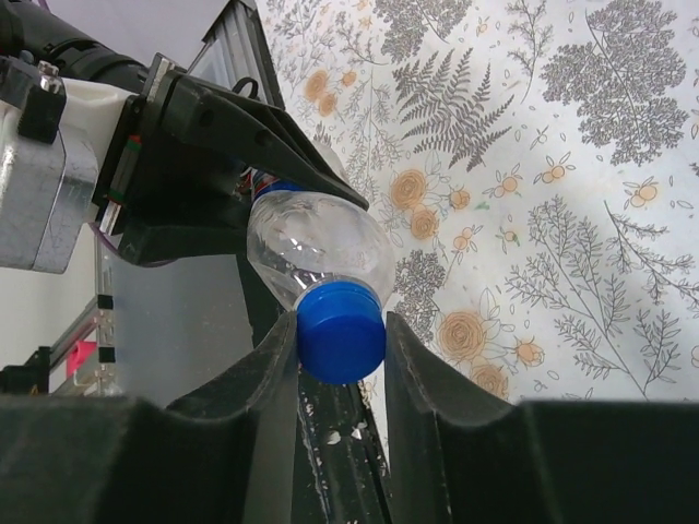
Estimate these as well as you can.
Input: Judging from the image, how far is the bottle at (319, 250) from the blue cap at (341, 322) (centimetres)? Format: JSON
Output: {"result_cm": 3.9}
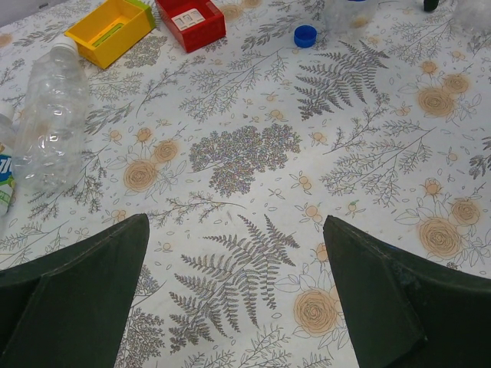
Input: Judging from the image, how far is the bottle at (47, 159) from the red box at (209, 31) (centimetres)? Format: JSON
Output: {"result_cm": 26.9}
